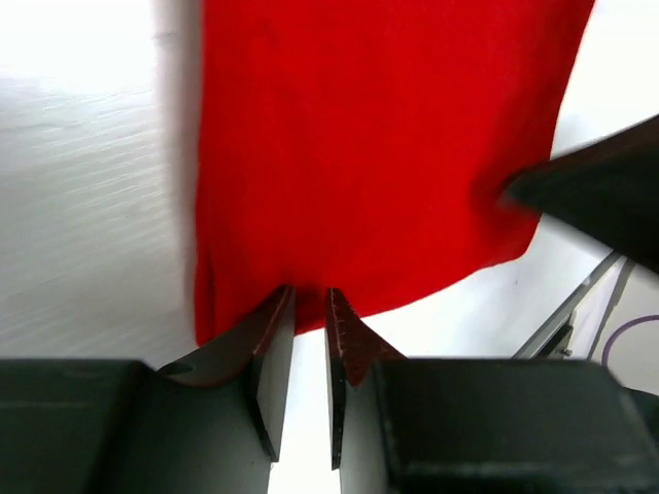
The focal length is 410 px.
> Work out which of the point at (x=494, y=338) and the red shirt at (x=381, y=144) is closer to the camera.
red shirt at (x=381, y=144)
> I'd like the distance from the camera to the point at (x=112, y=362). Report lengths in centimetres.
3.6
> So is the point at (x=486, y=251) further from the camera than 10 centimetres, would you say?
yes
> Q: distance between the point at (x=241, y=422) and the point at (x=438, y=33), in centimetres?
15.6
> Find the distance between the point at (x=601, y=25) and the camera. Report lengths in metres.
0.261
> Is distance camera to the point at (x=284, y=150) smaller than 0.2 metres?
yes
